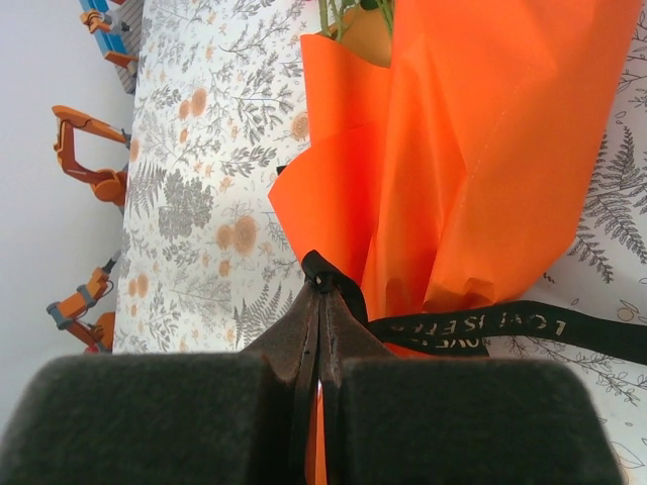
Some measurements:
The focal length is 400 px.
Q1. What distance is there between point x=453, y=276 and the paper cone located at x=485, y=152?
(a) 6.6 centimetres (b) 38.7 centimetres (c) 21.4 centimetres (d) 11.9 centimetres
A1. a

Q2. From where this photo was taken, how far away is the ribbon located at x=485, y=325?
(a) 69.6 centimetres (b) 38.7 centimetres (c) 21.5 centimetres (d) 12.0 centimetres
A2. c

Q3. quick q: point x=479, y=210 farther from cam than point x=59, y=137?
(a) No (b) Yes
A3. a

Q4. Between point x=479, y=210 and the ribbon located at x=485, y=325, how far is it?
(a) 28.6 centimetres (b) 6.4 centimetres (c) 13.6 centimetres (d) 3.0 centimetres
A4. b

